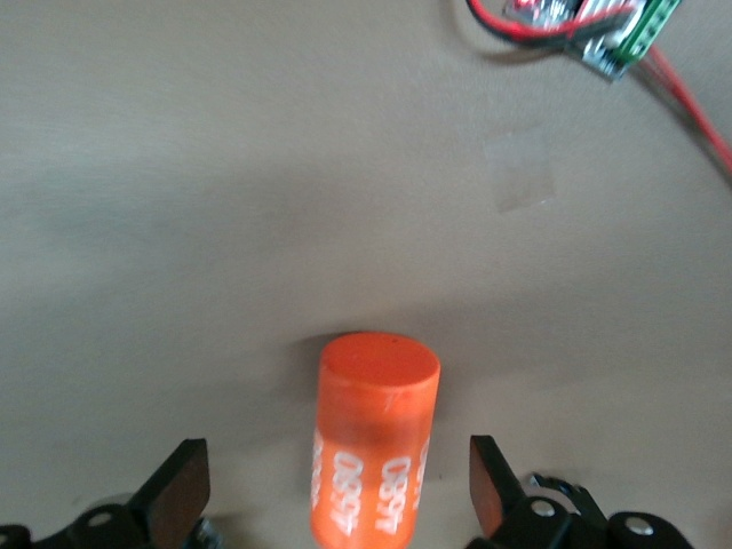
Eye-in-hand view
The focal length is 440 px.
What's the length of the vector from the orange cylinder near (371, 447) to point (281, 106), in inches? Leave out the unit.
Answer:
5.1
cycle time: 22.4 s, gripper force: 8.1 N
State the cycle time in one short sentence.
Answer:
The cycle time is 22.4 s.
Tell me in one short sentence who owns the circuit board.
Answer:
I can't tell who owns it from a photo.
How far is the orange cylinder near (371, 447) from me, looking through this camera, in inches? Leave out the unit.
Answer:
6.3
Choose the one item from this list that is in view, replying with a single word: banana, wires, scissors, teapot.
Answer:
Wires
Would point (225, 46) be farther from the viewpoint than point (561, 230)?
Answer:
no
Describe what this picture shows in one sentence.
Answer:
An orange cylinder with white lettering stands on a pale surface between two black gripper fingers, with a small circuit board and red and black wires at the top right.
